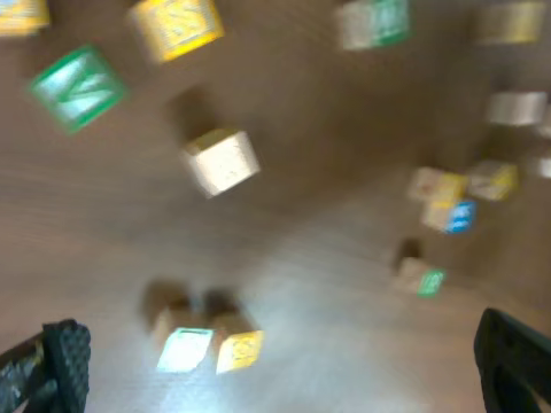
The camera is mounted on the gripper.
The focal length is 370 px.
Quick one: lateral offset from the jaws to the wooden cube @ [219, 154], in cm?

3 cm left.

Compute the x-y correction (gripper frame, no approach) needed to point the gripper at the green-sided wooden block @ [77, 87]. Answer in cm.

10 cm left; 4 cm up.

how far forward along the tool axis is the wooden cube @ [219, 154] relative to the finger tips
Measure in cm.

15 cm.

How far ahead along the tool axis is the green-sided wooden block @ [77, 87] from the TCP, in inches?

5 in.

